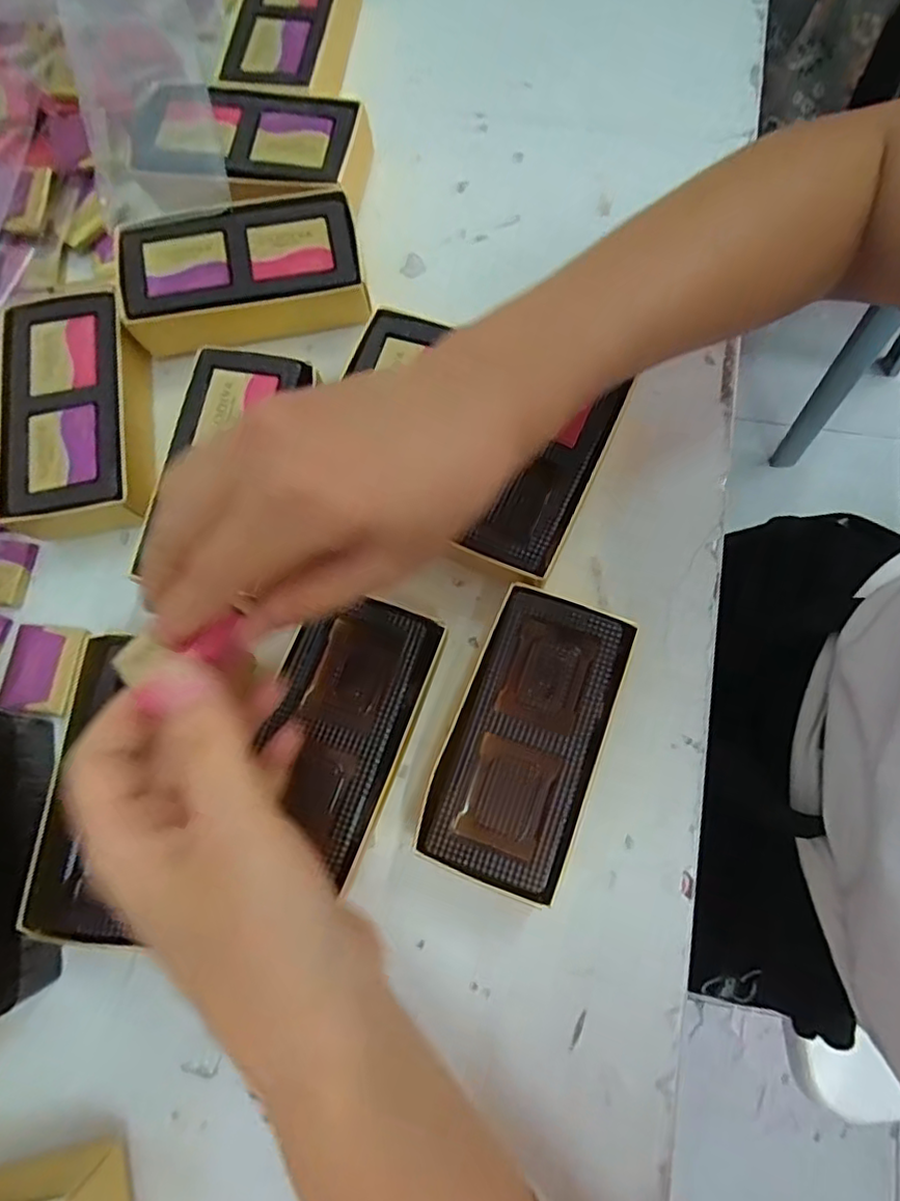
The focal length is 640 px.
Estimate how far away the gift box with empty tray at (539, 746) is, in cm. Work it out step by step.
Edges: (572, 601), (477, 880)
Actual span ≈ 12.4 cm
Span in pixels = √((572 − 477)² + (880 − 601)²) = 295 px
Distance from the camera = focal length × actual span / span in pixels = 640 × 12.4 / 295 = 26.9 cm
